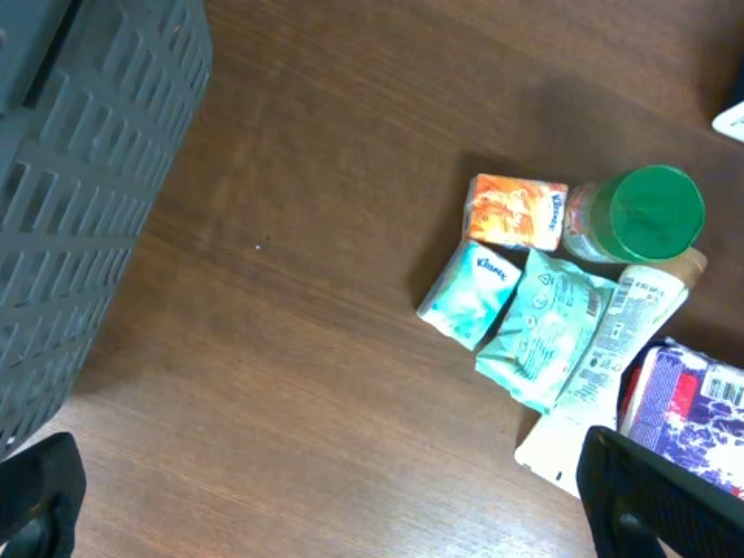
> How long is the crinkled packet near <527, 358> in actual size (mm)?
113 mm
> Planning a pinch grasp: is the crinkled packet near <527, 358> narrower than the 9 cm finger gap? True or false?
true
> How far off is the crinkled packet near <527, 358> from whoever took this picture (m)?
0.383 m
